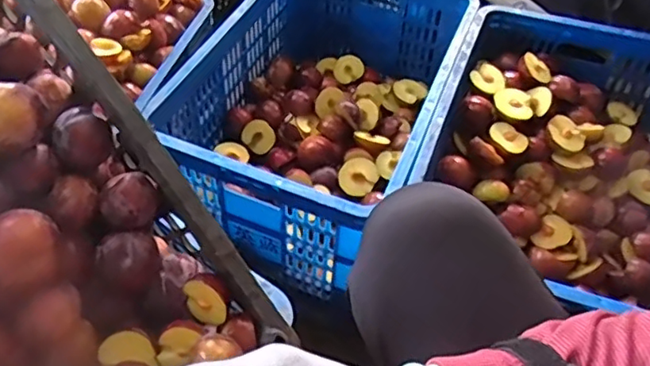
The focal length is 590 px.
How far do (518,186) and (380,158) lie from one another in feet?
0.711

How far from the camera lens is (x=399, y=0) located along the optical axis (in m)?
1.092

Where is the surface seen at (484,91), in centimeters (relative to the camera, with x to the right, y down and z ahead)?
(25.1, -14.4, 94.0)

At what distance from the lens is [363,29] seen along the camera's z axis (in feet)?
3.858

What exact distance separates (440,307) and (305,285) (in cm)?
43.3

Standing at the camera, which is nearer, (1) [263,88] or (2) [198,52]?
(2) [198,52]

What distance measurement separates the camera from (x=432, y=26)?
3.604 ft

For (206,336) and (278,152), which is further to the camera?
(278,152)

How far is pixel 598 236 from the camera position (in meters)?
0.911

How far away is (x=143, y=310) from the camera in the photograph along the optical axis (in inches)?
22.31

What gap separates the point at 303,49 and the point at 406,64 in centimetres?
22.6

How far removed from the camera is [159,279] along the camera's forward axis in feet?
1.814

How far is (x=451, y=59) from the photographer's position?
912 millimetres

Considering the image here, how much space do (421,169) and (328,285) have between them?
23.7cm

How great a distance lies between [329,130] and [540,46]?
15.91 inches

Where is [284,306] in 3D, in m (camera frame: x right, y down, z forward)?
(-0.043, 0.131, 0.632)

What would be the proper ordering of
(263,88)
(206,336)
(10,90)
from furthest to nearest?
(263,88) → (206,336) → (10,90)

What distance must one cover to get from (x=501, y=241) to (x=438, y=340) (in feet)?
0.327

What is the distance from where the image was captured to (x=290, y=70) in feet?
3.628

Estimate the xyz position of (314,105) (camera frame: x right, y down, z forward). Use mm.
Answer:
(-18, -135, 1033)

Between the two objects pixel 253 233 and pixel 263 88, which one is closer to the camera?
pixel 253 233

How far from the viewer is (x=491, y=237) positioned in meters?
0.506

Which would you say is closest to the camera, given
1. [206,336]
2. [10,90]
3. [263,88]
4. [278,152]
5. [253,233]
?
[10,90]
